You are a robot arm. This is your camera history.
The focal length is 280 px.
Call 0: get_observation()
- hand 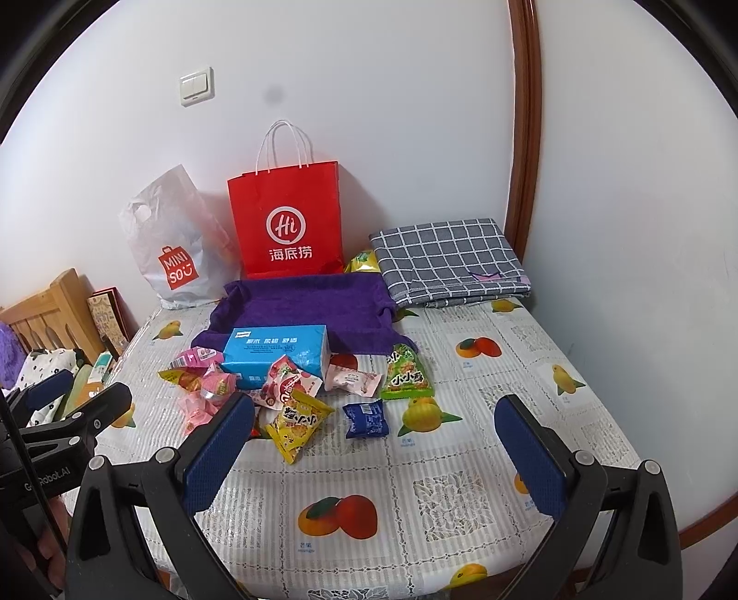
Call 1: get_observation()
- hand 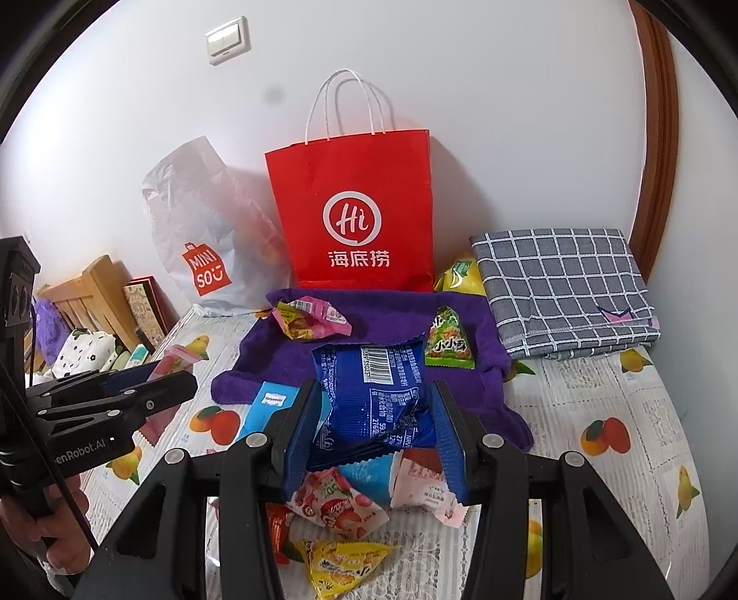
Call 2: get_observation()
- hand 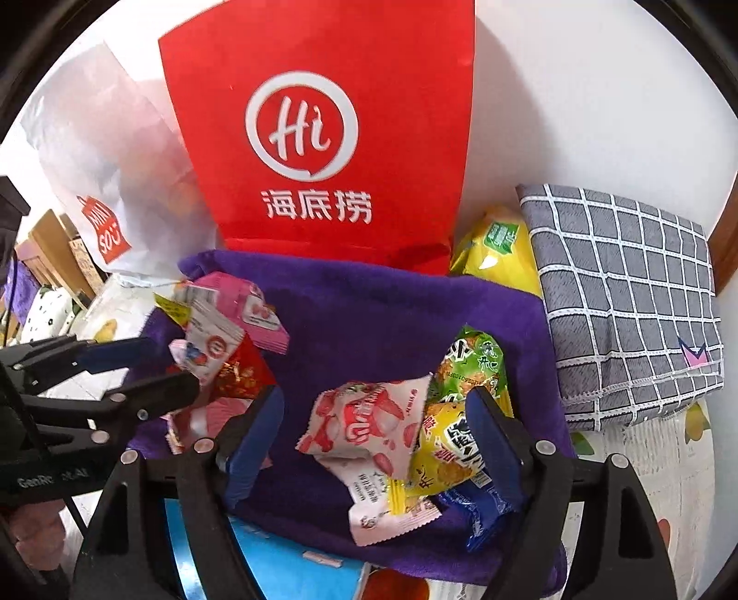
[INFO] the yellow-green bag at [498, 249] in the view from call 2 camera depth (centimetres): 23.1
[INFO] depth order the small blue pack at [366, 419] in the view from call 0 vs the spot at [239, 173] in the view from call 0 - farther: spot at [239, 173] in the view from call 0
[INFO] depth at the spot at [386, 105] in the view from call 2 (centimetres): 13.7
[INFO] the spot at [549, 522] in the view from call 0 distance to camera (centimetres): 20.3
